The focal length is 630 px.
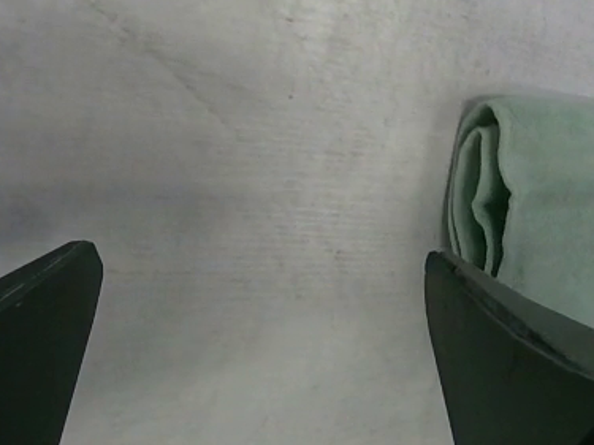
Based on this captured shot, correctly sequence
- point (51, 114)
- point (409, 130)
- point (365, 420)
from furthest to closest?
point (365, 420), point (409, 130), point (51, 114)

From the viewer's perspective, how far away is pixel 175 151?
0.20 m

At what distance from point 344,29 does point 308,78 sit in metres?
0.02

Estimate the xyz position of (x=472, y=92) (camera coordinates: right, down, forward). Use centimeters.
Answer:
(7.7, -5.7, 27.3)

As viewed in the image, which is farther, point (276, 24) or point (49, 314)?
point (276, 24)

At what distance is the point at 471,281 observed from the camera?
120mm

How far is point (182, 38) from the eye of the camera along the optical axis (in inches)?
7.41

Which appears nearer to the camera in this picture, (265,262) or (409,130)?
(265,262)

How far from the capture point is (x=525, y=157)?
0.944 ft

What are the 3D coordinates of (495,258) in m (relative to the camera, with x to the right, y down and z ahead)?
(0.093, 0.017, 0.298)

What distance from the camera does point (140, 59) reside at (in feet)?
0.60

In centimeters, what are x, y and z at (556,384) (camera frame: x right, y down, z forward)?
(3.3, 2.0, 8.0)

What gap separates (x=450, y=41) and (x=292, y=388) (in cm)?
15.9

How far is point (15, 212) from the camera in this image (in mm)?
176

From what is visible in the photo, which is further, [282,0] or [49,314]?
[282,0]

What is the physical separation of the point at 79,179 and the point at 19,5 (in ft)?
0.17

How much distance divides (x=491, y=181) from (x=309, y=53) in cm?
11.3

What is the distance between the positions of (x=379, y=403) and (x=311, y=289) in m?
0.09

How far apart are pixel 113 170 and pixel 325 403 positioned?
0.495 ft

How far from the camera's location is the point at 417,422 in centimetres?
33.0

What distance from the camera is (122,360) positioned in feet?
0.70

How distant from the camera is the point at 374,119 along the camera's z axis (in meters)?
0.24

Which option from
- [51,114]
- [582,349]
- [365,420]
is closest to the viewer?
[582,349]
